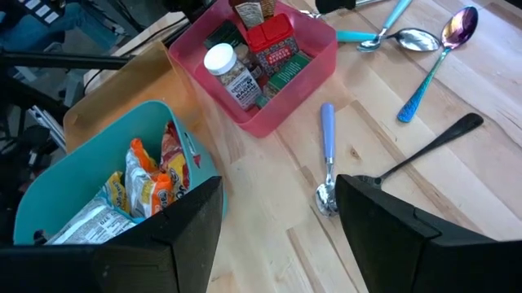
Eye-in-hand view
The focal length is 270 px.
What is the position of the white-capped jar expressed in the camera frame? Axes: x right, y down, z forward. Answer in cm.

(-4.4, -10.1, 35.0)

